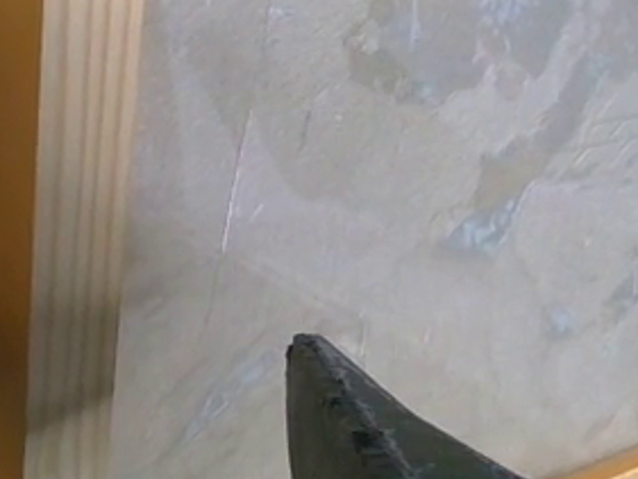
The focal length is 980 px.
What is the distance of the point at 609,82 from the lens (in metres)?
0.232

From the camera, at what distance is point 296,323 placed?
19.5cm

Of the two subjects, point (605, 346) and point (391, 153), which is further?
point (605, 346)

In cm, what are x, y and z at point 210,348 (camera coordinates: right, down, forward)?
(-2.1, 2.0, 18.3)

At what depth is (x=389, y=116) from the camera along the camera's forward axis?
0.190m

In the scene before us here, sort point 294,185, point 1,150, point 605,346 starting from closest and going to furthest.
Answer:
point 1,150 < point 294,185 < point 605,346

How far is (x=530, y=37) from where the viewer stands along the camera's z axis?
208 mm

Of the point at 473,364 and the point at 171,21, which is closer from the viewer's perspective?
the point at 171,21

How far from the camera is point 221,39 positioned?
0.519 ft

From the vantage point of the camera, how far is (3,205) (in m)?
0.139

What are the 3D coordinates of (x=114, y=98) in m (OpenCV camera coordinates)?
(-0.030, -0.020, 0.138)

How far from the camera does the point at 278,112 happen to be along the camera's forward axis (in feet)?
0.563

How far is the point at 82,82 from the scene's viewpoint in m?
0.132

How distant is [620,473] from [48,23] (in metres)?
0.240

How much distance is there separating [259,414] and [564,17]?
10.4 cm

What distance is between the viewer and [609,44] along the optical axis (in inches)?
8.91

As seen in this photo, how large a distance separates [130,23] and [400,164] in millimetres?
77

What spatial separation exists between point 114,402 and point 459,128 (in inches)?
3.50

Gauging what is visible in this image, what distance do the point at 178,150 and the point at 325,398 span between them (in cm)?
6.1

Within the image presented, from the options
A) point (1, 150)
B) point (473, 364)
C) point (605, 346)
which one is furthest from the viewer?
point (605, 346)

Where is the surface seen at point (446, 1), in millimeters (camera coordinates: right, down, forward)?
(23, -45, 188)

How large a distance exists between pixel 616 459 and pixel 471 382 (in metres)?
0.086

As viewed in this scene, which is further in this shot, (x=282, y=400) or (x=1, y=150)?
(x=282, y=400)
